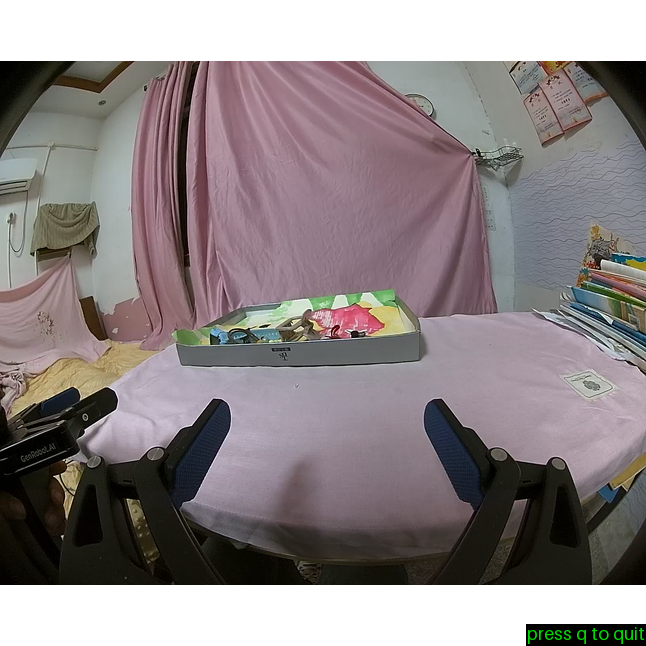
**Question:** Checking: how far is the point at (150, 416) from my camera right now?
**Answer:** 20 centimetres.

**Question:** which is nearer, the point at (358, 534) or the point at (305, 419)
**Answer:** The point at (358, 534).

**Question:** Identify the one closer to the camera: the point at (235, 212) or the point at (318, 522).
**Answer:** The point at (318, 522).

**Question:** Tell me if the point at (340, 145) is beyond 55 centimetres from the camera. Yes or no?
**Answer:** Yes.

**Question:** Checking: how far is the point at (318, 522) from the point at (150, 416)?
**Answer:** 21 centimetres.

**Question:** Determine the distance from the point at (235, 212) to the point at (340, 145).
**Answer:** 64 centimetres.

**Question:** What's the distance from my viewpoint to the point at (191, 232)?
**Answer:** 113 centimetres.

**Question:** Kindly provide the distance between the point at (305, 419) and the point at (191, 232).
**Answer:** 132 centimetres.

